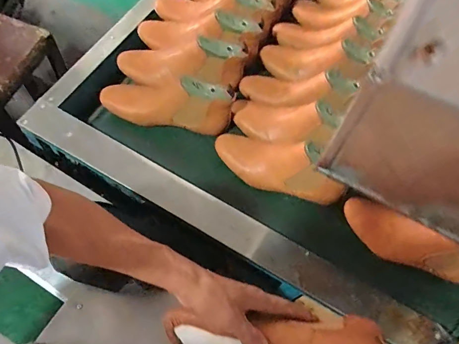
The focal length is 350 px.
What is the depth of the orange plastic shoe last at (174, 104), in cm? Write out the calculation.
Edge pixels: (99, 94), (231, 112)
Real span ≈ 28.7 cm
Span in the image = √((231 − 99)² + (112 − 94)²) = 133 px
Depth = focal length × real span / span in the image = 350 × 28.7 / 133 = 75.5 cm
